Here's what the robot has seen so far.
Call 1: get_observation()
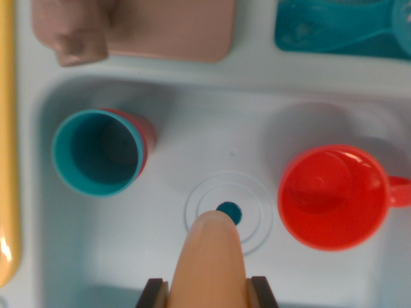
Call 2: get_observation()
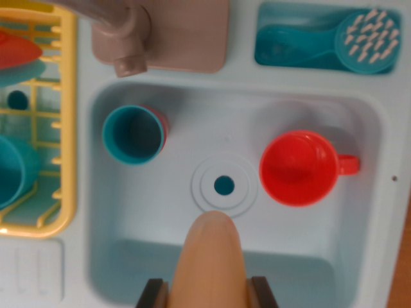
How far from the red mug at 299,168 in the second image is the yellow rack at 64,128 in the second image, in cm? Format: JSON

{"result_cm": 18.7}

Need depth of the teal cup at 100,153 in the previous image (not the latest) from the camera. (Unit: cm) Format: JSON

{"result_cm": 23.2}

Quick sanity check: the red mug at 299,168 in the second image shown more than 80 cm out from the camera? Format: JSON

{"result": false}

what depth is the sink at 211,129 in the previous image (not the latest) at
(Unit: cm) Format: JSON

{"result_cm": 24.7}

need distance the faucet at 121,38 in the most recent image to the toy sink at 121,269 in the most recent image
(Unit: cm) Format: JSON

{"result_cm": 20.4}

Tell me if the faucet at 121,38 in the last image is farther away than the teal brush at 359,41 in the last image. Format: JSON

{"result": false}

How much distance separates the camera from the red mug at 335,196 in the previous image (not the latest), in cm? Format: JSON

{"result_cm": 24.7}

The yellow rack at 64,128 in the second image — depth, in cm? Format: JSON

{"result_cm": 26.4}

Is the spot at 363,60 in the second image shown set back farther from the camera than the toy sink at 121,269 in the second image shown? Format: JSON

{"result": false}

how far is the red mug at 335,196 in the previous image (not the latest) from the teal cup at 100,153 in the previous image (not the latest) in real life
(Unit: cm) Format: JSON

{"result_cm": 14.7}

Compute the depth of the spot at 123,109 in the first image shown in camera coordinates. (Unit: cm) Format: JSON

{"result_cm": 24.4}

